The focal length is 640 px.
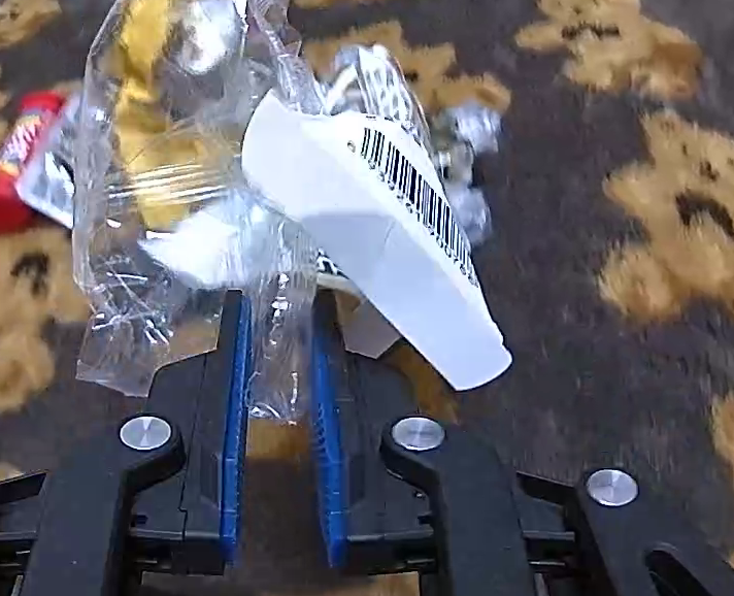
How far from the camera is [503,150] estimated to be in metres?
0.284

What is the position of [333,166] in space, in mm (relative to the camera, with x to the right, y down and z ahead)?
(-5, -21, 100)

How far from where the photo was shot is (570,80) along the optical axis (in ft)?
1.009

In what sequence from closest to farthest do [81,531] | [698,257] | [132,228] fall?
1. [81,531]
2. [132,228]
3. [698,257]

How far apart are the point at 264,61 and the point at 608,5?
32.0 cm

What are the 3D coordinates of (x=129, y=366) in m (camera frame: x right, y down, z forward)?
(-0.058, 0.019, 0.150)

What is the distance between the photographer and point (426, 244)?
0.364 feet

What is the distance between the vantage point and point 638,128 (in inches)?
11.07

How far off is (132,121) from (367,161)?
0.059 meters

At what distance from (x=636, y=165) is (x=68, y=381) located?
260 millimetres

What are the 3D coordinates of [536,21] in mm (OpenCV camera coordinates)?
(106, -159, 345)

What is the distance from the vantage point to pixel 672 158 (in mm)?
266

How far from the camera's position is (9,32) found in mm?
437

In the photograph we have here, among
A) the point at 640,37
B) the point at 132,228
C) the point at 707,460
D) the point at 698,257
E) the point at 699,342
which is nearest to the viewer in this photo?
the point at 132,228

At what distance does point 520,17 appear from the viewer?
0.349 m

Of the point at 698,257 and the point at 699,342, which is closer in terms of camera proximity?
the point at 699,342

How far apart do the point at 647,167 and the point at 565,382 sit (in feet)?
0.377

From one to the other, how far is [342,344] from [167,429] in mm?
35

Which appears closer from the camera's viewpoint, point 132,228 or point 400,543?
point 400,543

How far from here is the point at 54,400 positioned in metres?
0.230

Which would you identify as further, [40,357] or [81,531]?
[40,357]

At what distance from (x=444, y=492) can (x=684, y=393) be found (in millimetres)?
163

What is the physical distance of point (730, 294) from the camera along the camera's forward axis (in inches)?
8.73
